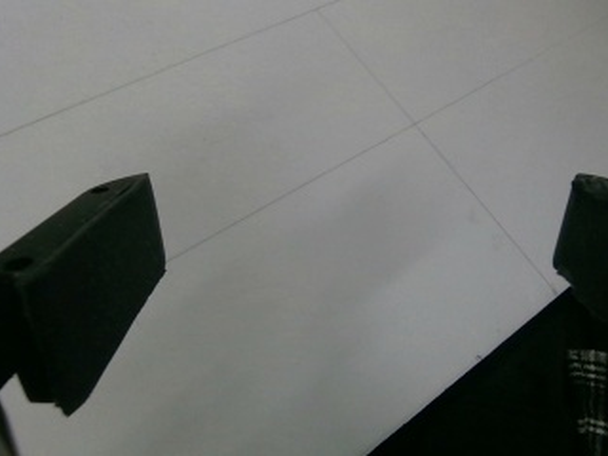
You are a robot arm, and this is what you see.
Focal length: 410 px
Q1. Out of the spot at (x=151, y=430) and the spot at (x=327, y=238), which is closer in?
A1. the spot at (x=151, y=430)

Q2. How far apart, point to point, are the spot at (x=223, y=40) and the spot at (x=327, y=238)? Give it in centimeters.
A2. 12.6 centimeters

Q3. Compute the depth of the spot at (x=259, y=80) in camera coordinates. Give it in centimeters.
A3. 21.7 centimeters

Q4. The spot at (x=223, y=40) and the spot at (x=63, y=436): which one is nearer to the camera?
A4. the spot at (x=63, y=436)

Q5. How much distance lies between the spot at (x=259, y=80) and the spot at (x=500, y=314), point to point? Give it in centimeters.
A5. 16.4 centimeters

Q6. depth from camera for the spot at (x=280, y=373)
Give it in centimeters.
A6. 16.3 centimeters

